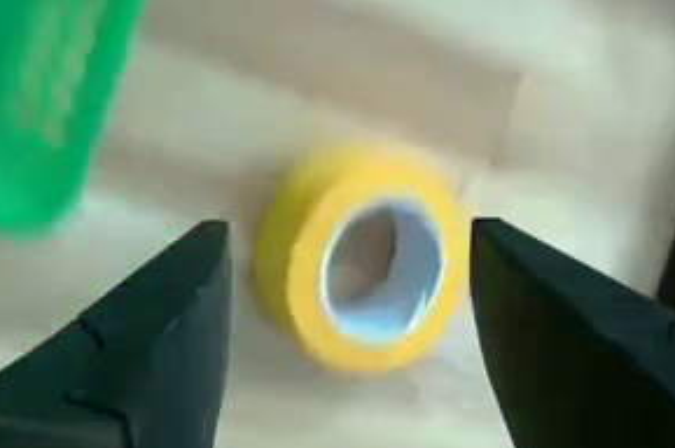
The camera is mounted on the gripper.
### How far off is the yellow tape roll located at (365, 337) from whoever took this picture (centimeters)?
Roughly 21.5cm

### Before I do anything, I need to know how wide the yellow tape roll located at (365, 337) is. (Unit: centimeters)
Roughly 6.4cm

